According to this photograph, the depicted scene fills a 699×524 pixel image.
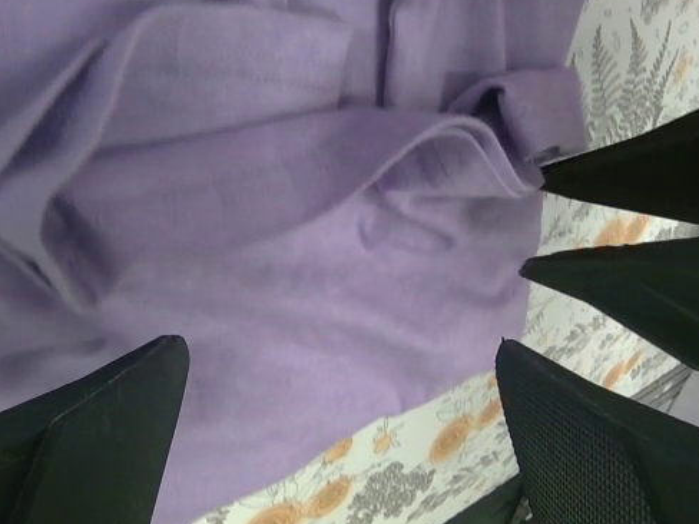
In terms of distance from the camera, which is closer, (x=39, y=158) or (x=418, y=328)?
(x=39, y=158)

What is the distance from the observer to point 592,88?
0.966ft

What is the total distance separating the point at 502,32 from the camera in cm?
22.4

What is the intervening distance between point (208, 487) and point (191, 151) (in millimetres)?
120

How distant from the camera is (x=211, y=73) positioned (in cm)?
15.3

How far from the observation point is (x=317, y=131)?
0.568ft

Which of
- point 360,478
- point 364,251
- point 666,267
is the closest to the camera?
point 666,267

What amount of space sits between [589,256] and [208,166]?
0.134 m

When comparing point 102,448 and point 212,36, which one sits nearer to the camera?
point 102,448

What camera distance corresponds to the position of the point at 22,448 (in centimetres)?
7.5

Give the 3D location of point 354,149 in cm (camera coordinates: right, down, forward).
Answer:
(0.1, -3.4, 17.0)

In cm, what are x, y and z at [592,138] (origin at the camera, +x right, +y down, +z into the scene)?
(13.6, -6.9, 31.7)

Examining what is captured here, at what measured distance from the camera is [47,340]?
0.150 meters

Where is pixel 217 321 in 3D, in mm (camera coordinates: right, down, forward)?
(-45, 20, 192)

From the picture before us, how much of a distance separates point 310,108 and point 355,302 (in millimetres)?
80

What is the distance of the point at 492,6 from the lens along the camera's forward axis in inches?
8.46

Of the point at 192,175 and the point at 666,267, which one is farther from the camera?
the point at 666,267

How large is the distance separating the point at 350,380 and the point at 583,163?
0.428 feet

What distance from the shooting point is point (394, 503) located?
37.4 cm

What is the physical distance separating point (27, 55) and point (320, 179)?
0.080 metres

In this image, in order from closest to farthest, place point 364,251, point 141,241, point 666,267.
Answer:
point 141,241, point 666,267, point 364,251

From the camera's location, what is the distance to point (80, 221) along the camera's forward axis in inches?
5.37

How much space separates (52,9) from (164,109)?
3.4 cm
